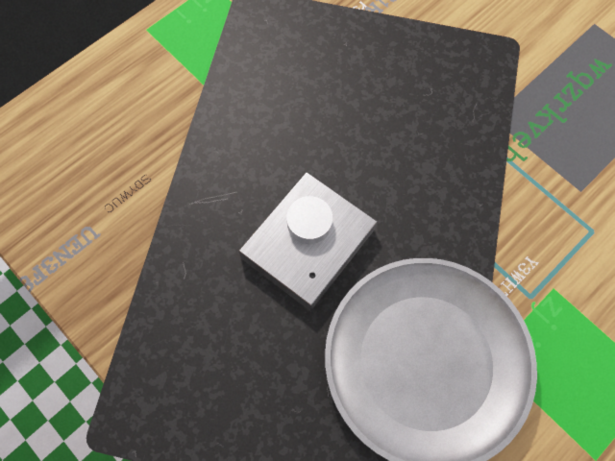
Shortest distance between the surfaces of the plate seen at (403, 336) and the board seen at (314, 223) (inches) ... 0.6 inches
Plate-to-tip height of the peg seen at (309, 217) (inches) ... 0.4 inches
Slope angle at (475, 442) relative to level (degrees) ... 27 degrees
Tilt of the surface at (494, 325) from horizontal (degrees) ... 22 degrees
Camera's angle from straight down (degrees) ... 21 degrees
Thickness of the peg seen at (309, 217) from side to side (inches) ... 1.3 inches
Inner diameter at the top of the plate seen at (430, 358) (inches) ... 5.4 inches
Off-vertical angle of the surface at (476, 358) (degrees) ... 90 degrees
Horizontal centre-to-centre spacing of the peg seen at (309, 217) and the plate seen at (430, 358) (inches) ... 5.0 inches
